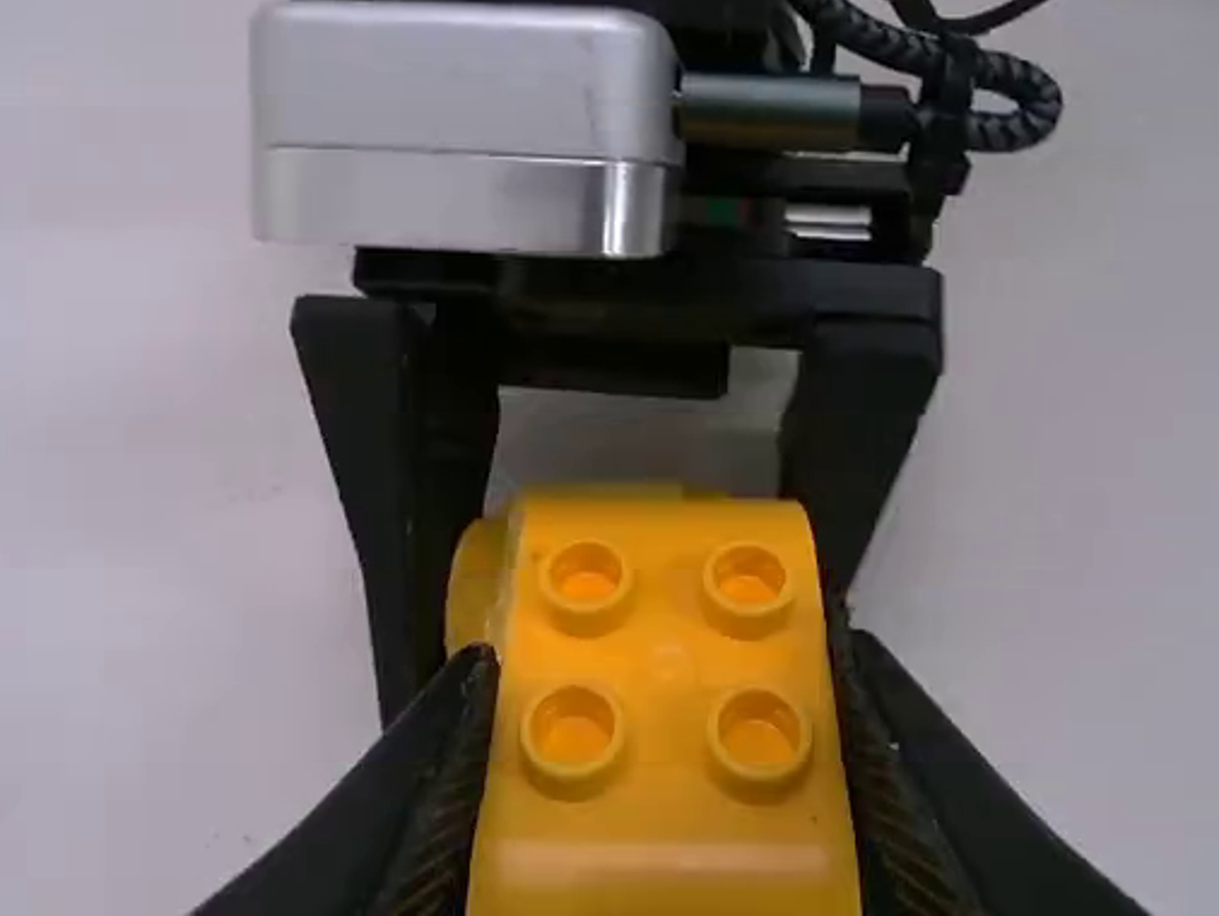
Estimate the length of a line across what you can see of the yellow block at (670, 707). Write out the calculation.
True size: about 3.0 cm
Opposite edges: (498, 720), (832, 696)
Size in pixels = sqrt((832 - 498)^2 + (720 - 696)^2) = 335 px
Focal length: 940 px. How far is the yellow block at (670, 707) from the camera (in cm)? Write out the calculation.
Depth = focal length * true size / size in pixels = 940 * 3.0 / 335 = 8.4 cm
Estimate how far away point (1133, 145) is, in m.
0.273
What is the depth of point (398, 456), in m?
0.149
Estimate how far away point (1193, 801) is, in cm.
16.4
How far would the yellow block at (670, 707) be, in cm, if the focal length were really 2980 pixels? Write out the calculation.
Depth = focal length * true size / size in pixels = 2980 * 3.0 / 335 = 26.7 cm
